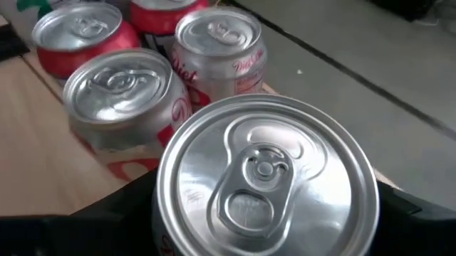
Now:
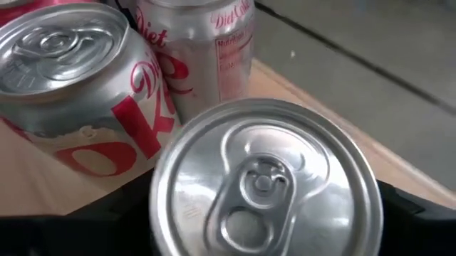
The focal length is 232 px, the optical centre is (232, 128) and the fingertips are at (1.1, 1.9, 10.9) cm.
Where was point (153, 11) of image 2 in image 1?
[187, 55]
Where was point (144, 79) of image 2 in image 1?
[180, 111]
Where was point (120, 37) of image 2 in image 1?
[165, 79]
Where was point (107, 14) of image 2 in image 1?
[156, 60]
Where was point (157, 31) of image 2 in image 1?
[189, 71]
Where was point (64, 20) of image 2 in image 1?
[124, 64]
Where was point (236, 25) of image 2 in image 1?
[251, 69]
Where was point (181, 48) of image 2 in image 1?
[207, 84]
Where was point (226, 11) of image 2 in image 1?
[245, 59]
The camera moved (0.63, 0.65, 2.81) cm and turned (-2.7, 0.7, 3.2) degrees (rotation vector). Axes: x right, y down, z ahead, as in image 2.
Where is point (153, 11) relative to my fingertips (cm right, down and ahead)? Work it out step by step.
Same point in image 1: (187, 55)
Lens distortion: small
Corrected for the turn = (187, 55) rotated by (2.7, -0.7, -3.2) degrees = (179, 45)
Parallax in y = 45 - 11 = 34 px
Pixels from centre = 45 - 128 = -83 px
Depth = (focal length * move down - pixels from centre * move ahead) / parallax = (232 * 0.65 - (-83) * 2.81) / 34 = (150.8 - (-233.23)) / 34 = 384.03 / 34 = 11.3 cm
Right of the camera = (x - centre x) * depth / focal length = (153 - 232) * 11.3 / 232 = -3.8 cm
Down from the camera = (y - centre y) * depth / focal length = (11 - 128) * 11.3 / 232 = -5.7 cm
Offset = (right, down, depth) - fingertips = (-3.8, -5.7, 11.3) - (1.1, 1.9, 10.9) = (-4.9, -7.6, 0.4) cm
Would closing now pinch that exact spot? no
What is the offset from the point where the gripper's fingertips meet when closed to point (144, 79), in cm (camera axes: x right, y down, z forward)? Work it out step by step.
Same point in image 1: (180, 111)
Lens distortion: small
Corrected for the turn = (180, 111) rotated by (2.7, -0.7, -3.2) degrees = (176, 103)
Parallax in x = 176 - 144 = 32 px
Pixels from centre = 176 - 232 = -56 px
Depth = (focal length * move right - pixels from centre * move ahead) / parallax = (232 * 0.63 - (-56) * 2.81) / 32 = (146.16 - (-157.36)) / 32 = 303.52 / 32 = 9.5 cm
Right of the camera = (x - centre x) * depth / focal length = (144 - 232) * 9.5 / 232 = -3.6 cm
Down from the camera = (y - centre y) * depth / focal length = (79 - 128) * 9.5 / 232 = -2.0 cm
Offset = (right, down, depth) - fingertips = (-3.6, -2.0, 9.5) - (1.1, 1.9, 10.9) = (-4.7, -3.9, -1.4) cm
Would closing now pinch that exact spot? no
